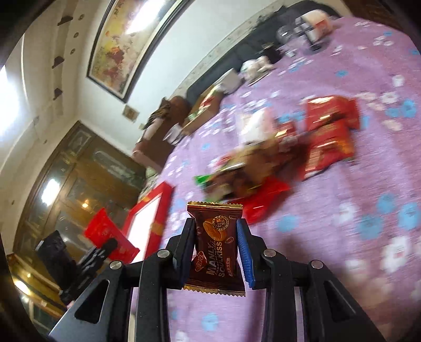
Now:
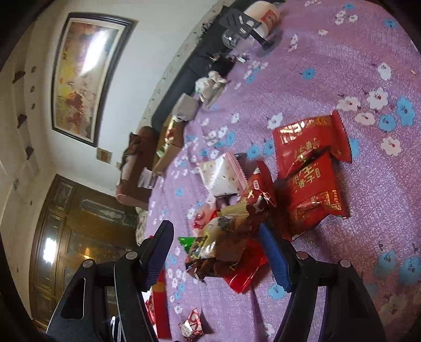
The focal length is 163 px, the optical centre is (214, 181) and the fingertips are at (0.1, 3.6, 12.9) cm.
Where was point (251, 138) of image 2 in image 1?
[285, 109]
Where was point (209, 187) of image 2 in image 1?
[241, 134]
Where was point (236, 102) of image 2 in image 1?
[277, 84]
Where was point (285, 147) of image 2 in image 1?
[312, 112]
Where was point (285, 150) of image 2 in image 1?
[311, 114]
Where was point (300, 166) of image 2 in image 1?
[321, 123]
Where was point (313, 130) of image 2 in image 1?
[335, 102]
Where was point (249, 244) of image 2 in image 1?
[268, 178]
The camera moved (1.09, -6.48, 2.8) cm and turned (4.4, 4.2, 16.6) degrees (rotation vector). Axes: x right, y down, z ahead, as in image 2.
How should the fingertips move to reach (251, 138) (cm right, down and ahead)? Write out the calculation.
Match in image 1: (285, 109)
Lens distortion: too large to triangulate
Estimated depth ≈ 21.1 cm
Right of the camera ≈ 5.1 cm
Down from the camera ≈ -5.8 cm
From the fingertips = (right, down, depth) - fingertips = (5.1, -5.8, 21.1) - (0.1, 3.6, 12.9) = (5.0, -9.4, 8.2) cm
Between the fingers? no
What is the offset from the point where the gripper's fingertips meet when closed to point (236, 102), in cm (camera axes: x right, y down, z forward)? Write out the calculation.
Match in image 1: (277, 84)
Lens distortion: too large to triangulate
Estimated depth ≈ 28.0 cm
Right of the camera ≈ 4.2 cm
Down from the camera ≈ -14.9 cm
From the fingertips = (right, down, depth) - fingertips = (4.2, -14.9, 28.0) - (0.1, 3.6, 12.9) = (4.1, -18.5, 15.1) cm
Between the fingers? no
